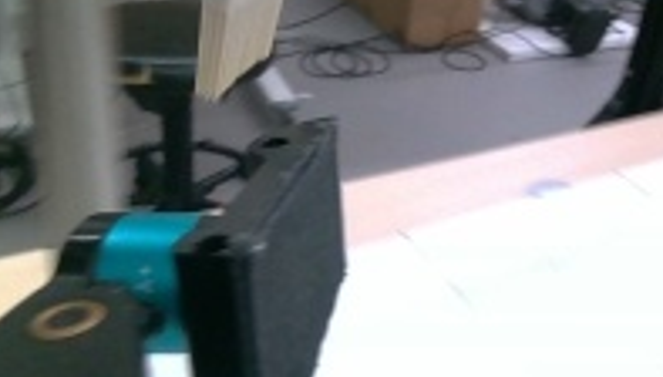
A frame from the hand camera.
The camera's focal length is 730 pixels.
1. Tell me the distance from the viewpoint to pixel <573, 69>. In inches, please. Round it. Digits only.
92
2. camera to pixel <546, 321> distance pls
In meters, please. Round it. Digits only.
0.42
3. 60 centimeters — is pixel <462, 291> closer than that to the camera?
yes
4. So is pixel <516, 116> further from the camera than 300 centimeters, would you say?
no
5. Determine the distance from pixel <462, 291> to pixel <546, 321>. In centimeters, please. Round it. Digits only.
5
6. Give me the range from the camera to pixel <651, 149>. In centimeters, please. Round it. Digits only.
61
